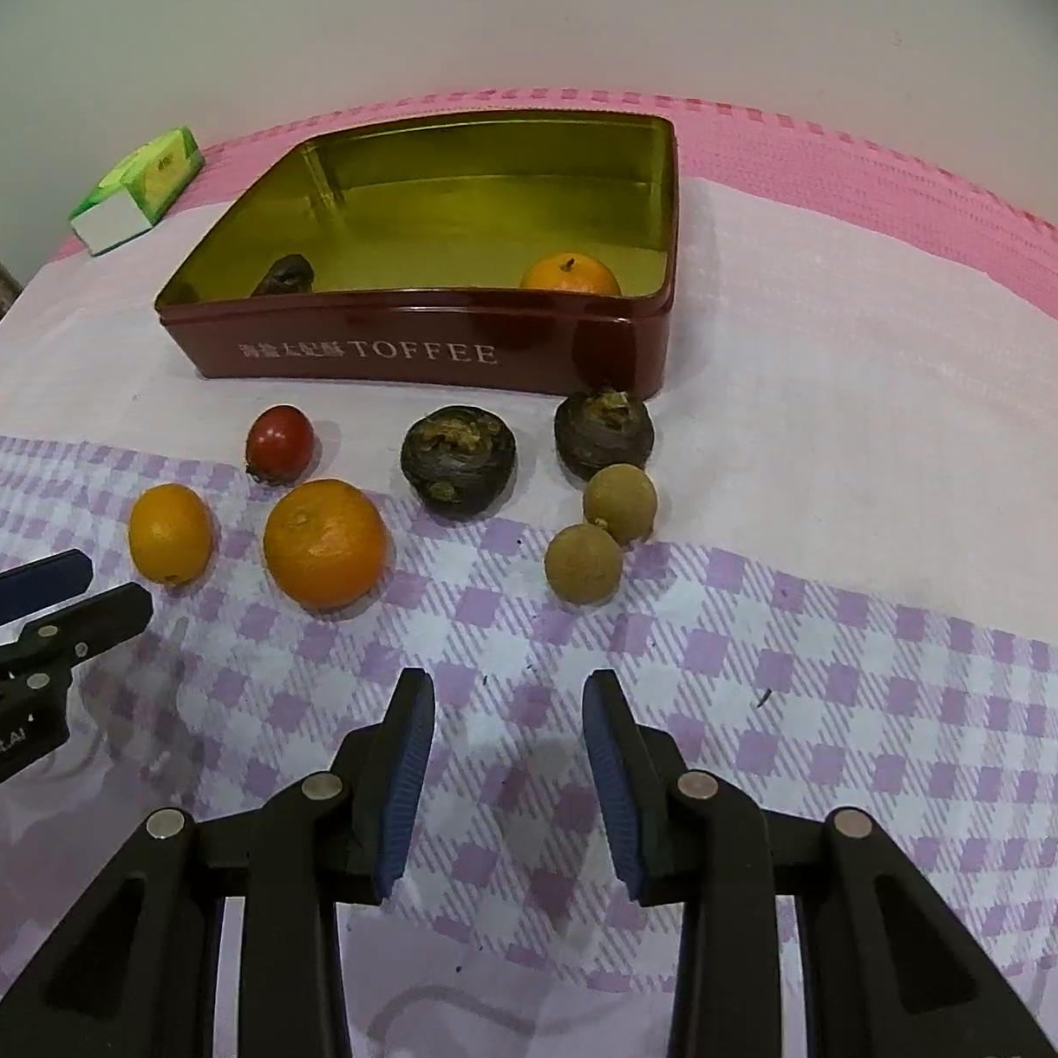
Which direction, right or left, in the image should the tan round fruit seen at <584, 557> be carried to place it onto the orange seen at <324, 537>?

Left.

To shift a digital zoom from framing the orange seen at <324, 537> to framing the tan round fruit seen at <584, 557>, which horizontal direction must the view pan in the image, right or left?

Right.

